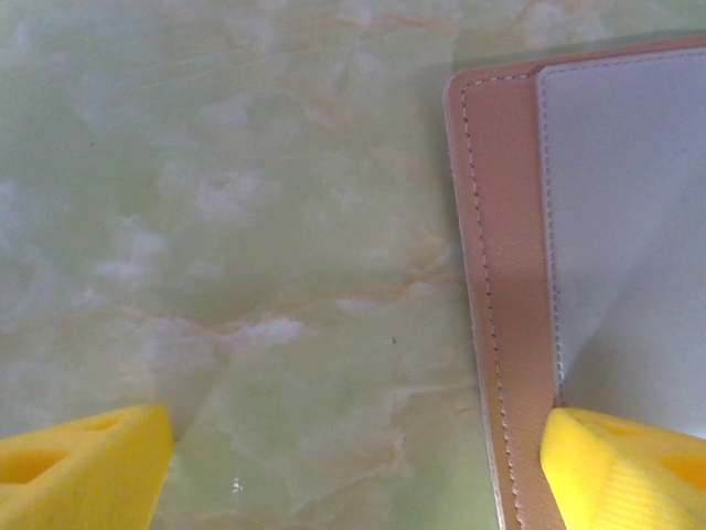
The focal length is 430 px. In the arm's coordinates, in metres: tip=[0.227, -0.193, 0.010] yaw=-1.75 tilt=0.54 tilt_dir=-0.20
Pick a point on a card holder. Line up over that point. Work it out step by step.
Card holder: pixel (579, 149)
Going straight down, the gripper lands at: (358, 400)
Offset right in the image ≈ 0.045 m
Offset up in the image ≈ 0.054 m
Image right, in the arm's axes = (cos(yaw), sin(yaw)) = (cos(-1.75), sin(-1.75)) = (-0.178, -0.984)
Image up, in the arm's axes = (-sin(yaw), cos(yaw)) = (0.984, -0.178)
Move = offset right × image right + offset up × image up = 0.045 × (-0.178, -0.984) + 0.054 × (0.984, -0.178) = (0.045, -0.054) m
Goal = tip + move = (0.227, -0.193) + (0.045, -0.054) = (0.272, -0.247) m
Length of the move = √(0.045² + (-0.054)²) = 0.070 m
Lined up before moving (within 0.02 m)? 0.070 ≥ 0.02, so no
